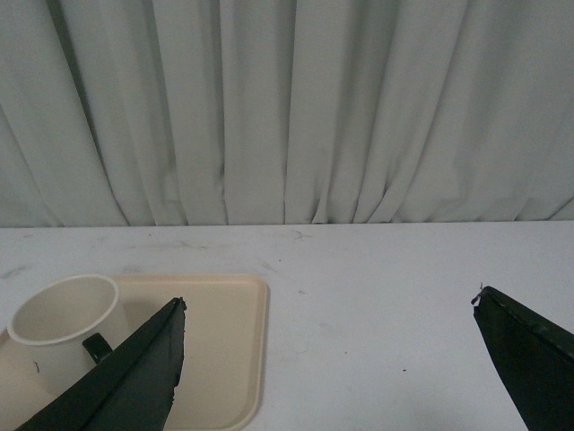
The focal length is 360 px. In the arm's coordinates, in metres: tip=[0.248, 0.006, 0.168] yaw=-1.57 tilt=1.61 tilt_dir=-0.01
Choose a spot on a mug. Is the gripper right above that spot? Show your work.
Mug: pixel (70, 346)
Going straight down, the gripper lands: below the picture
Error right in the picture ~ -0.201 m
Error up in the picture ~ 0.145 m
Picture right, in the arm's axes = (cos(yaw), sin(yaw)) = (cos(-1.57), sin(-1.57)) = (0.001, -1.000)
Picture up, in the arm's axes = (-sin(yaw), cos(yaw)) = (1.000, 0.001)
Move = error right * picture right + error up * picture up = -0.201 * (0.001, -1.000) + 0.145 * (1.000, 0.001) = (0.145, 0.201) m
New position = tip + move = (0.248, 0.006) + (0.145, 0.201) = (0.393, 0.207) m
Distance to move = sqrt(0.145**2 + 0.201**2) = 0.248 m
Lined up (within 0.02 m)? 0.248 >= 0.02, so no
